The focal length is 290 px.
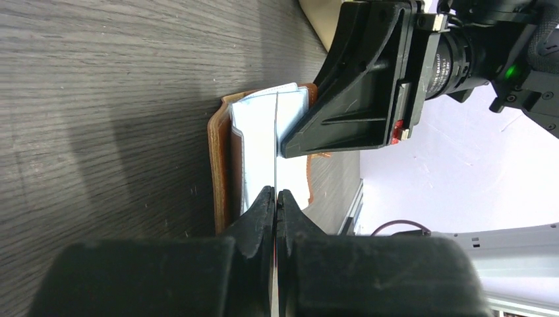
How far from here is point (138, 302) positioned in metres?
0.03

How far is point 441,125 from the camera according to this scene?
2.176 ft

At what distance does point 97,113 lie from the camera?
101 millimetres

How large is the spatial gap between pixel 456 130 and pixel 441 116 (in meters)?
0.05

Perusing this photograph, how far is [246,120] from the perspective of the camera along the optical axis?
16.2cm

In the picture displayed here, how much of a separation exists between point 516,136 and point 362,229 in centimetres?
41.7

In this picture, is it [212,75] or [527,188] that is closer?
[212,75]

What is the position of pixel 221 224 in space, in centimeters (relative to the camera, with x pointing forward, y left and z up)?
(15.8, 3.2, -3.6)

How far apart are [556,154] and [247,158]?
0.74m

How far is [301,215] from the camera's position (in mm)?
102

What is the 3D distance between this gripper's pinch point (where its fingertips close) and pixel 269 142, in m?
0.04

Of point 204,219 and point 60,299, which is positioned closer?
point 60,299

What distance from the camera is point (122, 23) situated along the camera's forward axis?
0.356ft

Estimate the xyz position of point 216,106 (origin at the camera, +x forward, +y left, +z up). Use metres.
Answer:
(0.165, 0.036, 0.031)

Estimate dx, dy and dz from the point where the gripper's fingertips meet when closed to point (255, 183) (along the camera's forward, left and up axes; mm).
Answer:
(21, 12, 4)

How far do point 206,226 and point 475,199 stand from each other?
28.74 inches

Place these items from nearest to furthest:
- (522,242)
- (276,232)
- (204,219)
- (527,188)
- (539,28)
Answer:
(276,232) → (204,219) → (539,28) → (522,242) → (527,188)

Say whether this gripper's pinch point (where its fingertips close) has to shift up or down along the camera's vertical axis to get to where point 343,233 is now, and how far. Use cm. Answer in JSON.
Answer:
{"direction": "down", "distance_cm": 11.8}

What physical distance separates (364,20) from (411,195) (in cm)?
63.5

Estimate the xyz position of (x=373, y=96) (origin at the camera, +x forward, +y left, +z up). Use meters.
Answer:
(0.206, -0.068, 0.047)

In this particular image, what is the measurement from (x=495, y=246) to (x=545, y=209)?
0.39 meters

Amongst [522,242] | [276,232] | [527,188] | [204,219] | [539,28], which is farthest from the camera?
[527,188]

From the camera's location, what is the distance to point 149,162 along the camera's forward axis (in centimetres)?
12.2

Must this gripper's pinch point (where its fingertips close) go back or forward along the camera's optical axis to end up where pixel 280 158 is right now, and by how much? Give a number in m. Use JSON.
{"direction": "forward", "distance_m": 0.053}

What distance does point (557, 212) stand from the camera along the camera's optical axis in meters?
0.62

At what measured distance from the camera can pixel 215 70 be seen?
163 millimetres

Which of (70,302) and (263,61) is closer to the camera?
(70,302)
